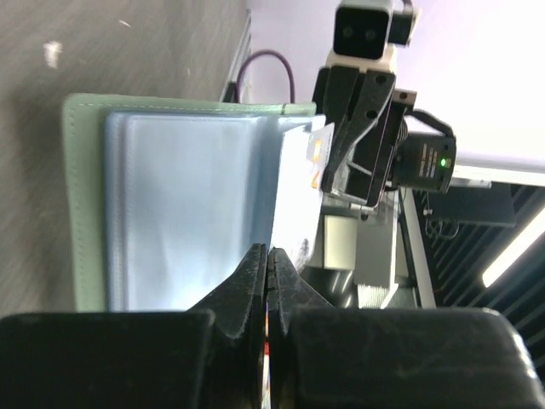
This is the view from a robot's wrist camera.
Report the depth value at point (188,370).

Around 0.031 metres.

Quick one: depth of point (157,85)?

That's 0.242 metres.

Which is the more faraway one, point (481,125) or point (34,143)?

The more distant is point (481,125).

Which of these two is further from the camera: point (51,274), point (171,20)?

Point (171,20) is the more distant one.

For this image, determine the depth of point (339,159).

Point (339,159) sits about 0.221 metres away.

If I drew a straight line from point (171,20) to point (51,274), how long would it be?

My estimate is 0.192 metres.

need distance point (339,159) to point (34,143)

Best guess: 0.155 metres.

